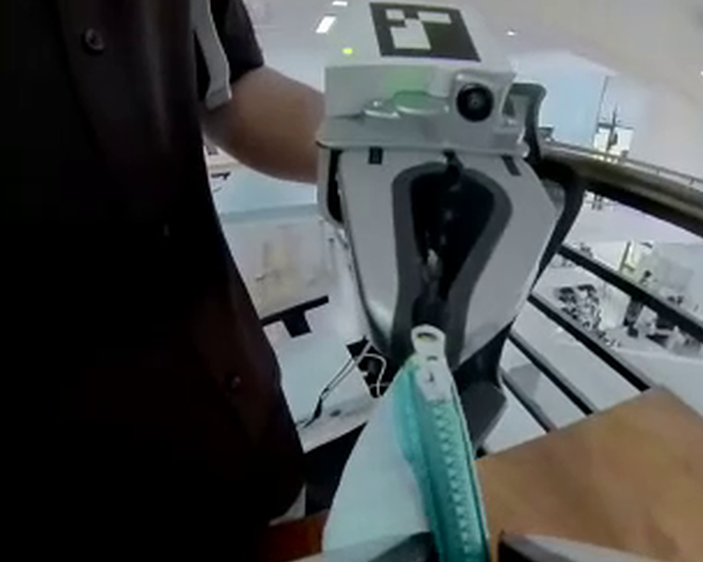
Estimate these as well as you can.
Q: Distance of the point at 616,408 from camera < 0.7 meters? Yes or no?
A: Yes
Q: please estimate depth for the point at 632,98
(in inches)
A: 159.1 inches
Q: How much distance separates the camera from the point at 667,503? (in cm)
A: 21.6 centimeters
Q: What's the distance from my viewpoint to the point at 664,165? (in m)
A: 4.348 meters
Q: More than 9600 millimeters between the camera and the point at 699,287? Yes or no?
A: No
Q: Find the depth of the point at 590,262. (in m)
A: 0.695 meters
